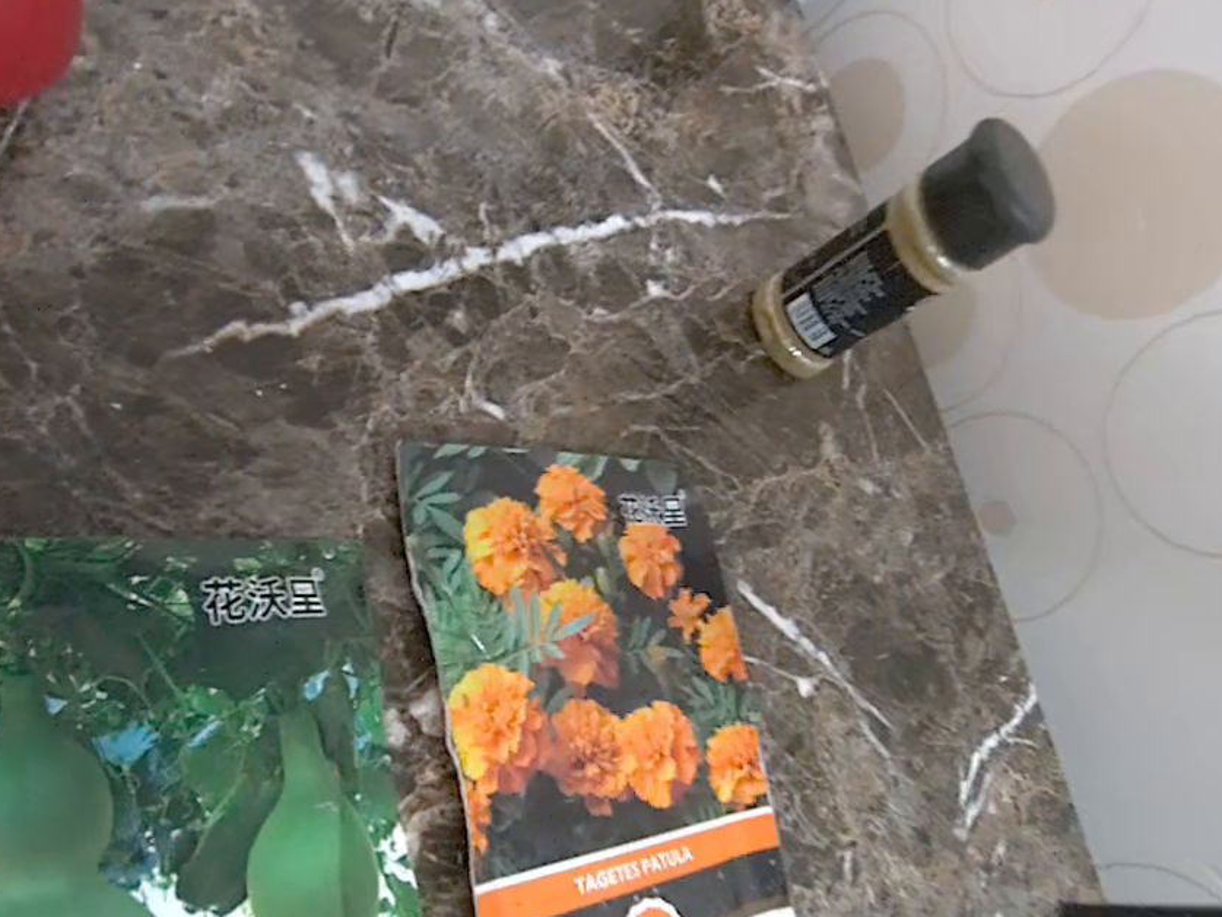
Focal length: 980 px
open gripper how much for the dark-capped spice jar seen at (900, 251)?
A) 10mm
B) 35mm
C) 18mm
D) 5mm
B
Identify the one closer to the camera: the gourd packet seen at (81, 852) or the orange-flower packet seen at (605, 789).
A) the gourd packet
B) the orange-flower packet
A
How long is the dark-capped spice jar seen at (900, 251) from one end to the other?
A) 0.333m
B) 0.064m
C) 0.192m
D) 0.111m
D
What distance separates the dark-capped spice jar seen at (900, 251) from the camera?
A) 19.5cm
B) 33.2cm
B
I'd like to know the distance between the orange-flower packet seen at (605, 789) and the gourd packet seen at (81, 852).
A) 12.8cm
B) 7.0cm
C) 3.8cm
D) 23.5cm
A
